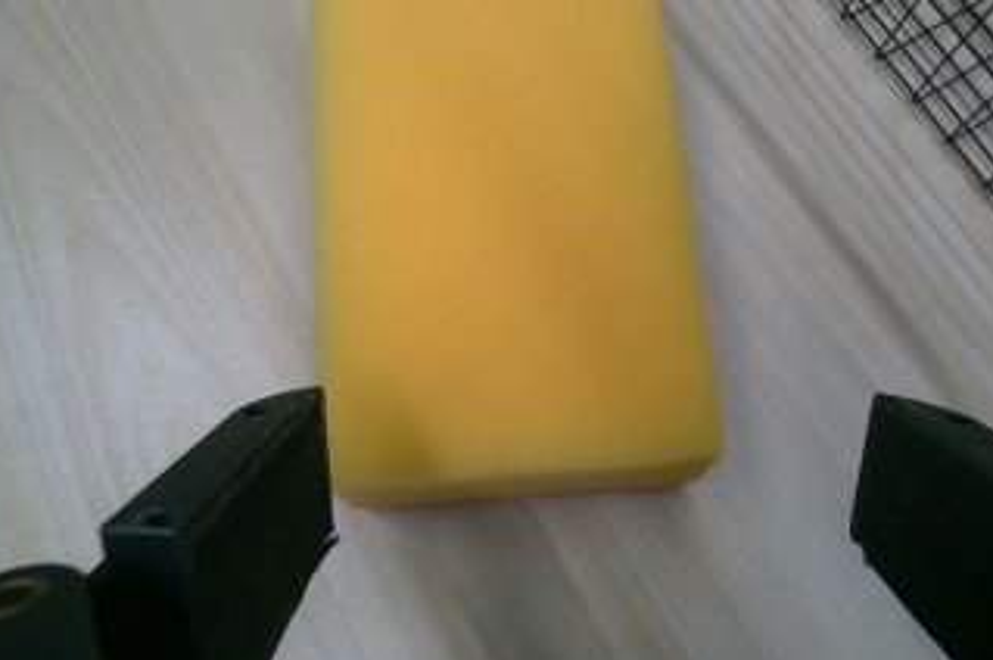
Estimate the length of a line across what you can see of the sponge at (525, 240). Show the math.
Real size ≈ 7.0 cm
Opposite edges: (316, 257), (695, 228)
Apparent size = √((695 − 316)² + (257 − 228)²) = 380 px
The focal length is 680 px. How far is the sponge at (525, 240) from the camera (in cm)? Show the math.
Depth = focal length × real size ÷ apparent size = 680 × 7.0 ÷ 380 = 12.5 cm
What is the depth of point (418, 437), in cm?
11.5
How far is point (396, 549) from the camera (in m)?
0.138
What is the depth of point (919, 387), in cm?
14.5
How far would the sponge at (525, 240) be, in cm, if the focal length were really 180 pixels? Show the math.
Depth = focal length × real size ÷ apparent size = 180 × 7.0 ÷ 380 = 3.3 cm
